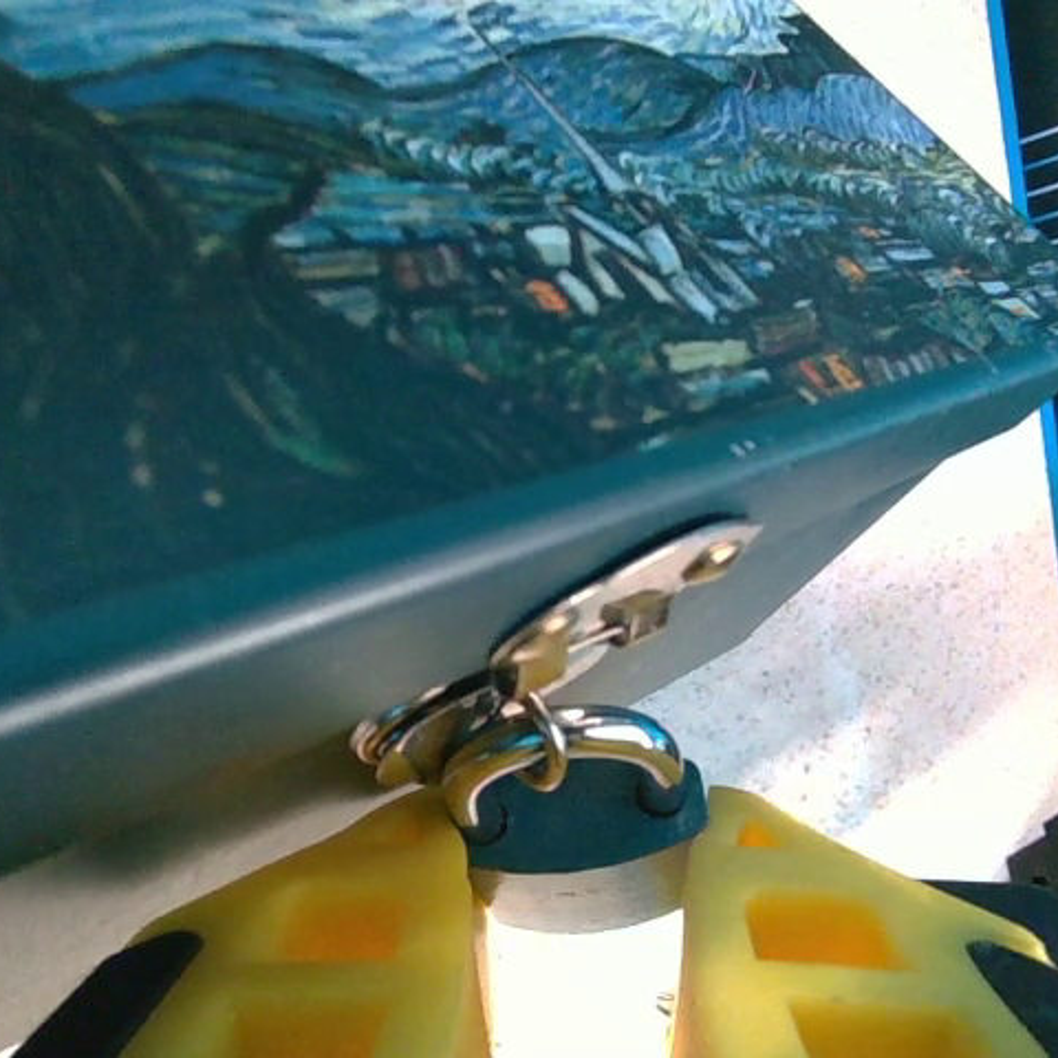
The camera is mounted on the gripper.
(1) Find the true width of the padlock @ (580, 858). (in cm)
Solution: 2.2
